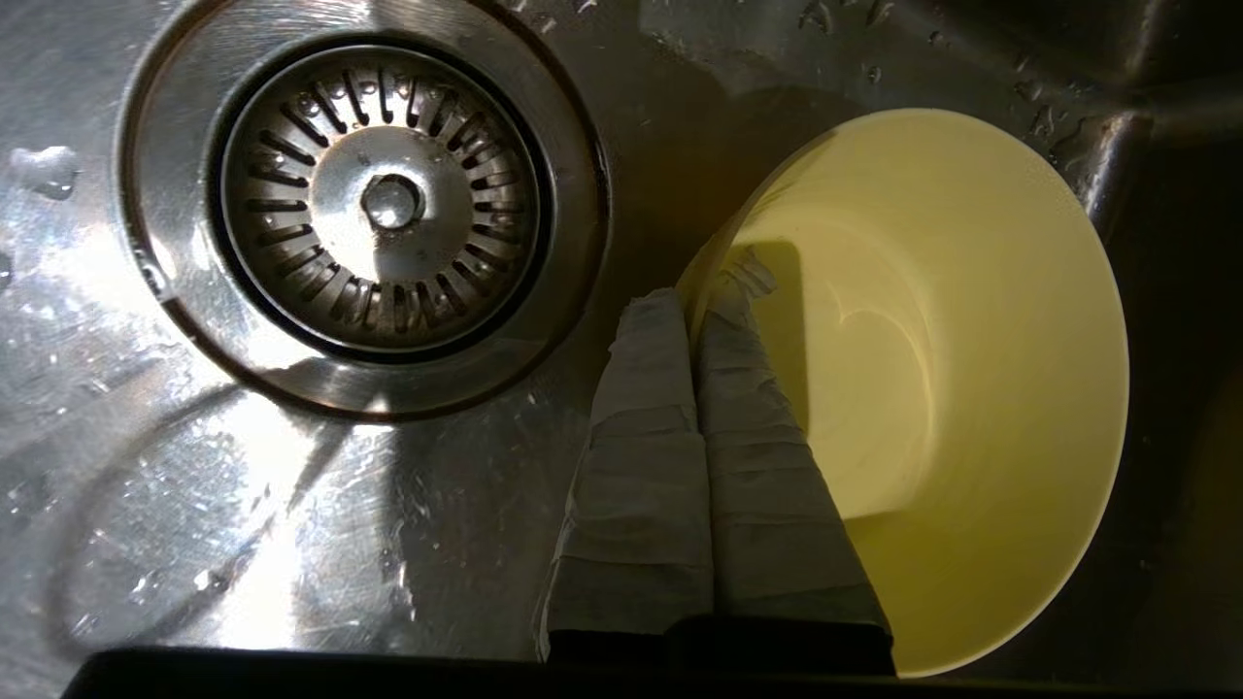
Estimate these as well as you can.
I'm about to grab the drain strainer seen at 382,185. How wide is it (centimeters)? about 8.8 centimeters
